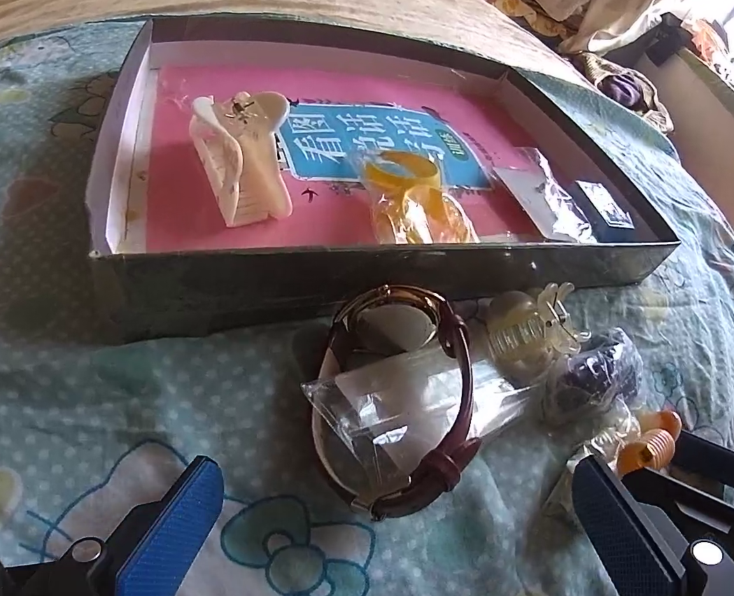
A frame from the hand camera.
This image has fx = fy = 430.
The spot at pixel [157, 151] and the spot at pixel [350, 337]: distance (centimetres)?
Best guess: 13.5 cm.

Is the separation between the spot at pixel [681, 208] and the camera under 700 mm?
Yes

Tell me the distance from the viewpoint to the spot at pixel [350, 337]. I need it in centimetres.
14.2 cm or so.

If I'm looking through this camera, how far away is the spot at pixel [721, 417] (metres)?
It's about 0.187 m away.

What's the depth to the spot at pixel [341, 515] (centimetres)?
It's about 11.4 cm away.

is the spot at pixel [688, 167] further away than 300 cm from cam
No

